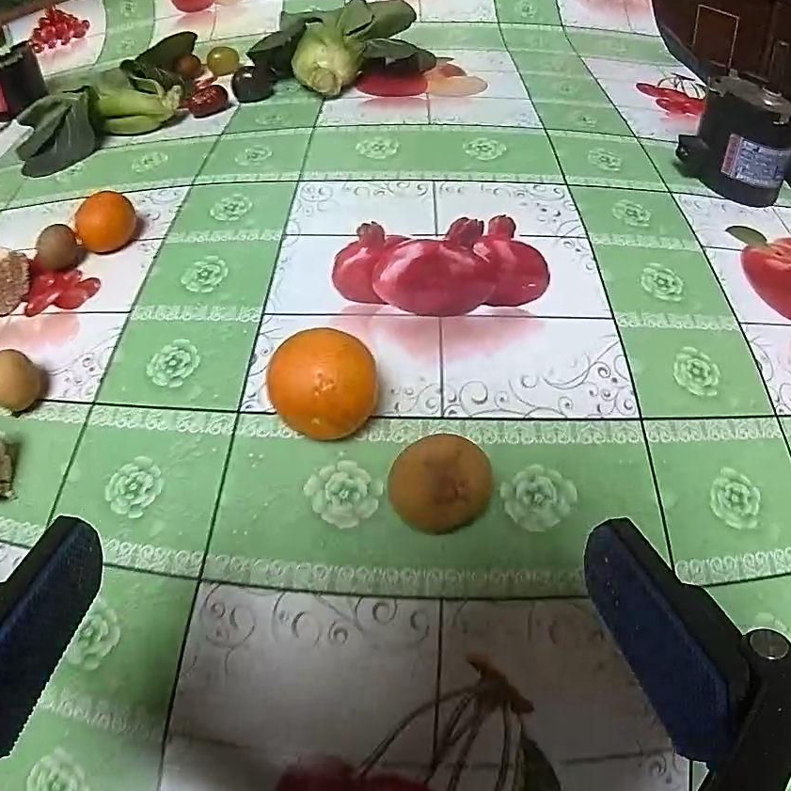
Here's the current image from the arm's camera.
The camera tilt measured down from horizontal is 53°.
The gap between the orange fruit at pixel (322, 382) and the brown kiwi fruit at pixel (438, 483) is 1.6 cm.
